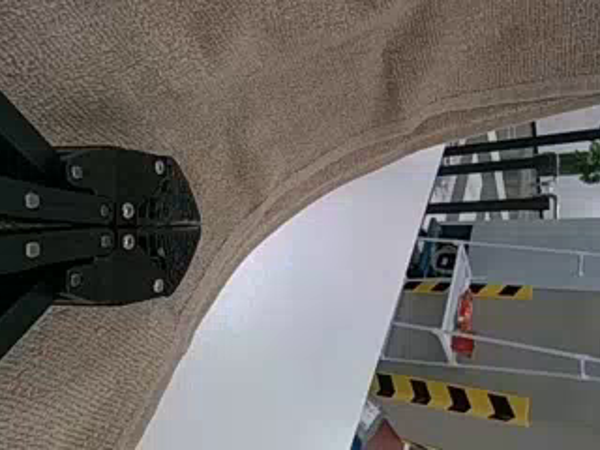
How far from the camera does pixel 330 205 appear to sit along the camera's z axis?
36.5cm

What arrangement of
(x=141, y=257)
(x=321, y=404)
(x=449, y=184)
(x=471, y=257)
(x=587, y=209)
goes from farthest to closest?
(x=587, y=209)
(x=449, y=184)
(x=471, y=257)
(x=321, y=404)
(x=141, y=257)

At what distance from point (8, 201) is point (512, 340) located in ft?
7.293

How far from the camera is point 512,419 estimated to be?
5.649ft

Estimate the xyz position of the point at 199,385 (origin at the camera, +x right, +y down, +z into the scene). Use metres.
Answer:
(-0.058, 0.094, 0.243)

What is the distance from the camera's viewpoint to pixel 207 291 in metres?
0.248

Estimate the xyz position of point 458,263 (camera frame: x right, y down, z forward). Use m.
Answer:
(0.794, 0.192, 1.974)

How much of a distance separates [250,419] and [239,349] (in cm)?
4.9

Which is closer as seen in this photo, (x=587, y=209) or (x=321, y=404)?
(x=321, y=404)

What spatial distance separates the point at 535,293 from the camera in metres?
2.051

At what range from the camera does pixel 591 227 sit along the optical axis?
2.184m

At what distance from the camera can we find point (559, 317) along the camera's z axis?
190.3 cm

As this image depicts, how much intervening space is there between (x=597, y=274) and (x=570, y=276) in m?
0.118

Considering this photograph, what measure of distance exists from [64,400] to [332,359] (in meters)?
0.222

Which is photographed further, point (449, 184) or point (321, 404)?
point (449, 184)

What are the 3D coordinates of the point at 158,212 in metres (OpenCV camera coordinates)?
(-0.061, -0.005, 0.184)

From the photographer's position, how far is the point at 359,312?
1.300 ft

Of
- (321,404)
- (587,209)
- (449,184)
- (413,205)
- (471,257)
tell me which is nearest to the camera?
(321,404)

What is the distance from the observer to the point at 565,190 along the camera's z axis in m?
8.758

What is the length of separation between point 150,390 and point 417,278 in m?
2.406

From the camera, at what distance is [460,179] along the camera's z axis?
13.014 ft

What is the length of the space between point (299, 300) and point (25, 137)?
0.224 m

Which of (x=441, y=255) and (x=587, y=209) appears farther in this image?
(x=587, y=209)
